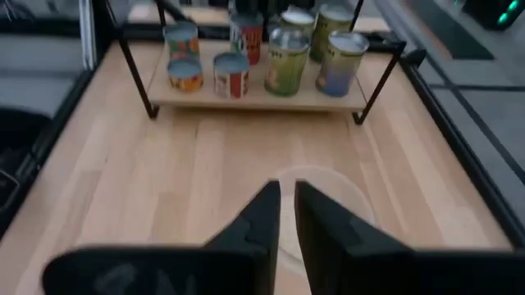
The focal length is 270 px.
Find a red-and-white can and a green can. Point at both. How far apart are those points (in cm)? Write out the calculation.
Red-and-white can: at (230, 61), depth ≈ 45.8 cm
Green can: at (296, 17), depth ≈ 48.3 cm
Difference across the image ≈ 14.8 cm
Depth difference = 48.3 - 45.8 = 2.5 cm
Total distance = √(difference across the image² + depth difference²) = √(14.8² + 2.5²) = 15.0 cm
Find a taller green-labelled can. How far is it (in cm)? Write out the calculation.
Location: (289, 38)
Opposite edges: (283, 95), (290, 28)
Apparent size = √((290 - 283)² + (95 - 28)²) = 67 px
Physical size ≈ 11.3 cm
Distance from the camera = focal length · physical size / apparent size = 270 · 11.3 / 67 = 45.5 cm
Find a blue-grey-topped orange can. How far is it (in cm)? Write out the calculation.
Location: (349, 44)
Opposite edges: (325, 93), (352, 32)
Apparent size = √((352 - 325)² + (93 - 32)²) = 67 px
Physical size ≈ 11.5 cm
Distance from the camera = focal length · physical size / apparent size = 270 · 11.5 / 67 = 46.3 cm
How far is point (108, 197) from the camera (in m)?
0.391
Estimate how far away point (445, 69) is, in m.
2.591
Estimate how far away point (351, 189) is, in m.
0.380
